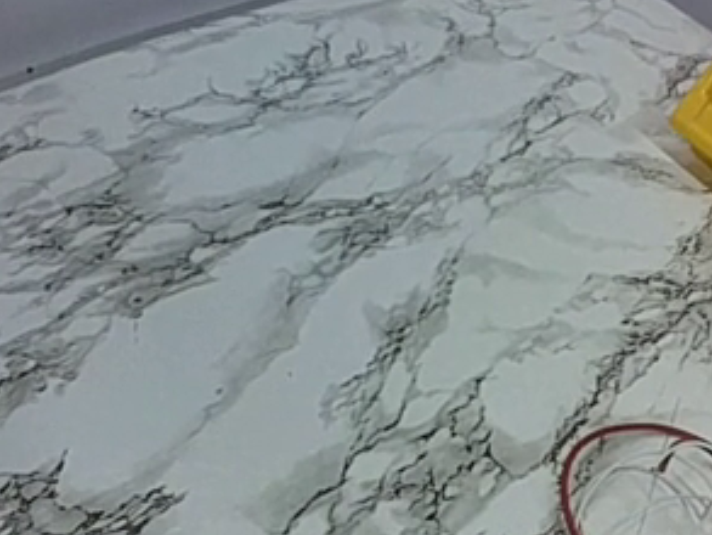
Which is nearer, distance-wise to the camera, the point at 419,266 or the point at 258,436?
the point at 258,436

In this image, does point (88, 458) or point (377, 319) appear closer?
point (88, 458)

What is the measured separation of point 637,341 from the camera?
405 mm

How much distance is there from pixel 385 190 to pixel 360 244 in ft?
0.151

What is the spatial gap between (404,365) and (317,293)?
6.0 cm

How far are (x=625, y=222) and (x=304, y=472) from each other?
0.246m

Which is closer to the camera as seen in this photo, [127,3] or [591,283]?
[591,283]

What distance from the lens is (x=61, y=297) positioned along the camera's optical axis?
0.402 metres

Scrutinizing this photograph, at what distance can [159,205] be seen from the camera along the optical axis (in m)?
0.449

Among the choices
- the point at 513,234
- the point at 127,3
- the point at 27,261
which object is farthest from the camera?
the point at 127,3

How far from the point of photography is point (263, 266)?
0.424 metres

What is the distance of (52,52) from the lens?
0.549 metres

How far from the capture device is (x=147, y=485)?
1.107 ft

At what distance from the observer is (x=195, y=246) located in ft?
1.411

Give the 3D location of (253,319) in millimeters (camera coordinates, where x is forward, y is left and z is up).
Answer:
(400, 50, -25)

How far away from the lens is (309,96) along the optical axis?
0.523 metres

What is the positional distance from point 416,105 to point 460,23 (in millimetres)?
117

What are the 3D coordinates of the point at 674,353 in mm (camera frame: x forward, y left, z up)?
(402, -165, -45)

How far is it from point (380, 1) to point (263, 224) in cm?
25.7

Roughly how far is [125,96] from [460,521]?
0.341m

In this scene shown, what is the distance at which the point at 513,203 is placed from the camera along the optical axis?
1.538 feet

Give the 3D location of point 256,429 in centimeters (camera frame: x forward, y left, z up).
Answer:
(36.0, 4.5, -7.1)

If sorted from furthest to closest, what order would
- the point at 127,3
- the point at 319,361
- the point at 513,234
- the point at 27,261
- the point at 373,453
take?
the point at 127,3, the point at 513,234, the point at 27,261, the point at 319,361, the point at 373,453
